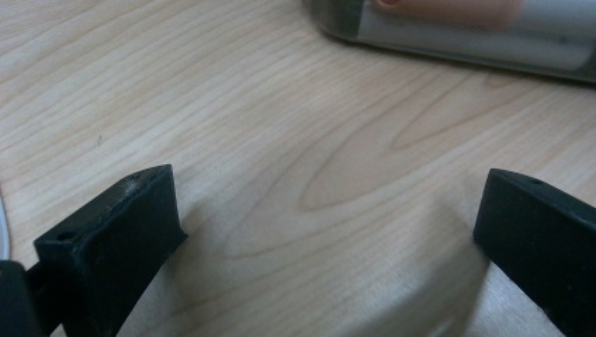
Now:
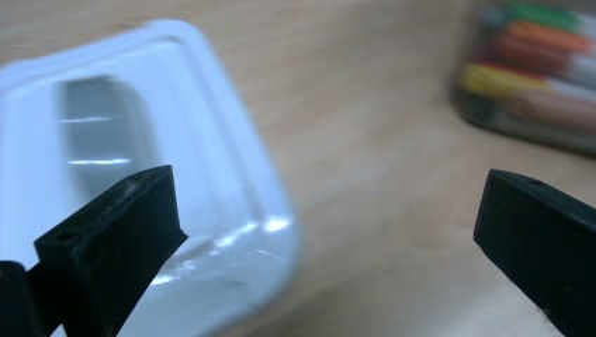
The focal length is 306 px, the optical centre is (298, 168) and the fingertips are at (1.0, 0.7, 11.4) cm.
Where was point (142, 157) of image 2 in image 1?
out of view
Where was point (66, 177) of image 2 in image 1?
out of view
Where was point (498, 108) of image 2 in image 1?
[367, 7]
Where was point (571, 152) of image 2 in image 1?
[473, 67]
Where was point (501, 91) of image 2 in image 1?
out of view
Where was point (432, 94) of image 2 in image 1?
[280, 4]
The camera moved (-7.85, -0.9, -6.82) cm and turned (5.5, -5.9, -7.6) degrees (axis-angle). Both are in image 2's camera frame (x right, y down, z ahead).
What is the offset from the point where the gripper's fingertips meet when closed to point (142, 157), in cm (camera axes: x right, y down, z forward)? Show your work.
Same point in image 1: out of view, so can't triangulate
Estimated depth ≈ 18.7 cm
Right of the camera = (x - centre x) * depth / focal length = (142 - 298) * 18.7 / 306 = -9.5 cm
Down from the camera = (y - centre y) * depth / focal length = (157 - 168) * 18.7 / 306 = -0.7 cm
Offset = (right, down, depth) - fingertips = (-9.5, -0.7, 18.7) - (1.0, 0.7, 11.4) = (-10.5, -1.4, 7.3) cm
Between the fingers? no
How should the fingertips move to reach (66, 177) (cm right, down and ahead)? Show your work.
Same point in image 1: out of view, so can't triangulate
Estimated depth ≈ 19.3 cm
Right of the camera ≈ -14.8 cm
Down from the camera ≈ 0.6 cm
Offset = (right, down, depth) - fingertips = (-14.8, 0.6, 19.3) - (1.0, 0.7, 11.4) = (-15.8, -0.1, 7.9) cm
Between the fingers? no
